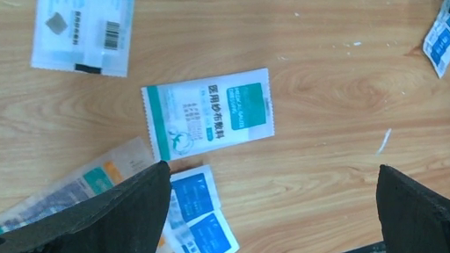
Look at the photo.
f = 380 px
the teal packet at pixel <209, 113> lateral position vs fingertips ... Left by 2 inches
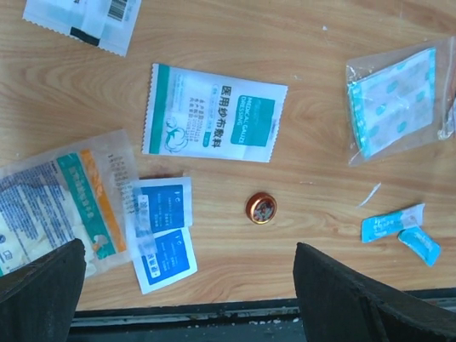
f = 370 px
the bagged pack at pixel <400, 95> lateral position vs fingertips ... Right by 7 inches
